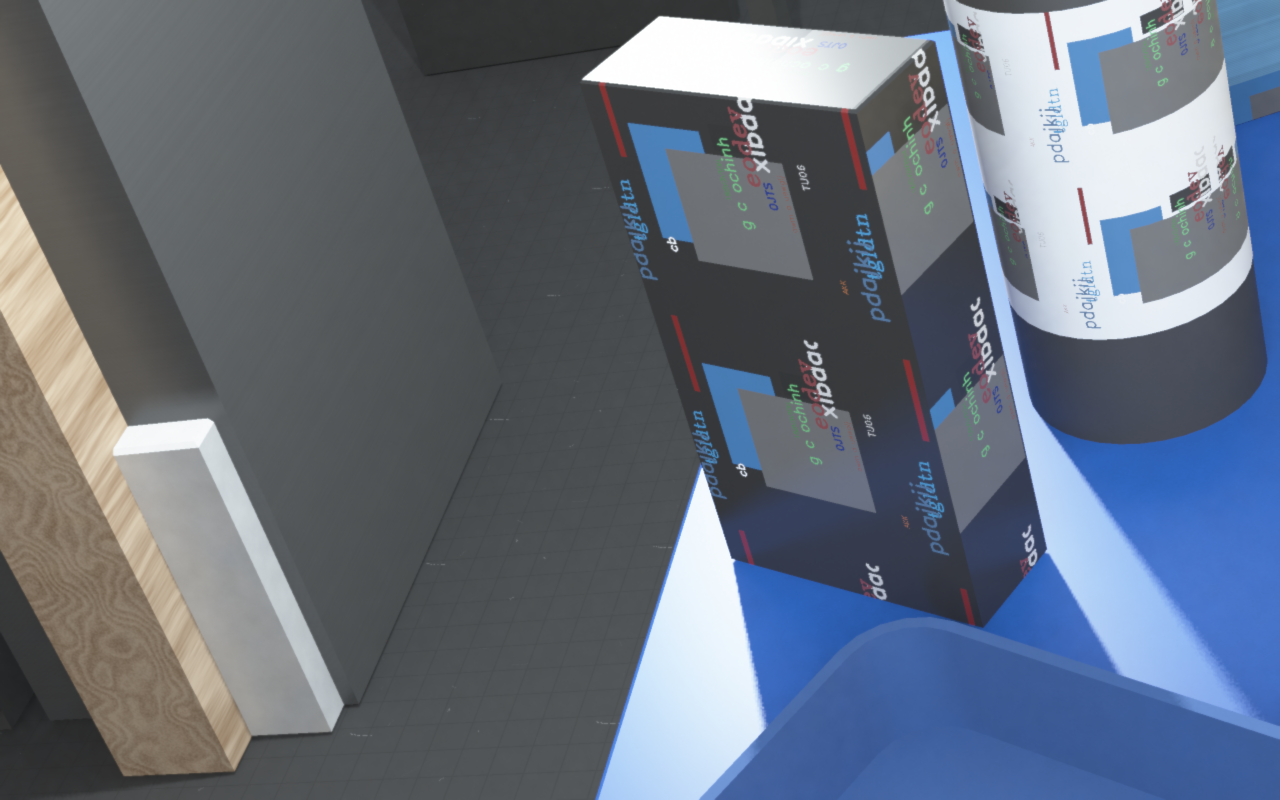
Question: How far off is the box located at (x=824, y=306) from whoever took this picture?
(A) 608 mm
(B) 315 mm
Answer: A

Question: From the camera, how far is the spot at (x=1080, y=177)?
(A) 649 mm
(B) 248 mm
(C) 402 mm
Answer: A

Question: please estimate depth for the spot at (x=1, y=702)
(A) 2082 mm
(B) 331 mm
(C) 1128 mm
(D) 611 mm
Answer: A

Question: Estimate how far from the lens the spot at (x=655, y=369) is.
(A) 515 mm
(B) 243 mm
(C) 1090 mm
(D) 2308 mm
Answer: D

